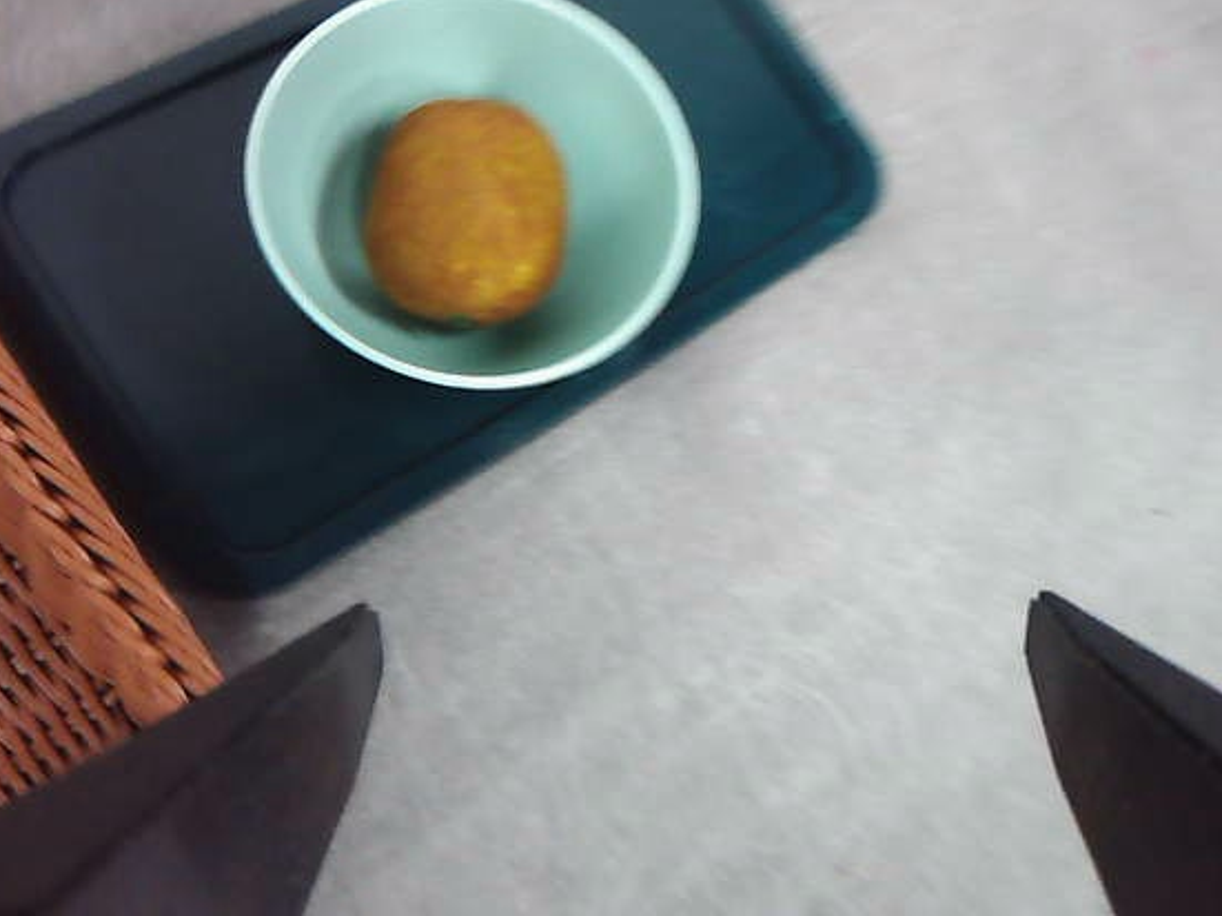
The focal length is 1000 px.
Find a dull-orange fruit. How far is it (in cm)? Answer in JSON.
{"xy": [466, 214], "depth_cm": 29.0}
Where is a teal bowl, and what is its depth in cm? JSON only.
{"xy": [622, 138], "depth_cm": 31.7}
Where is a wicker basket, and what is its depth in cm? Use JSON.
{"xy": [49, 608], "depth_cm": 27.1}
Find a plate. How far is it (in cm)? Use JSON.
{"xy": [116, 296], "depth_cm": 30.4}
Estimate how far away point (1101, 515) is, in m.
0.364
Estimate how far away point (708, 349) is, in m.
0.347
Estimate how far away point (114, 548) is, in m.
0.232
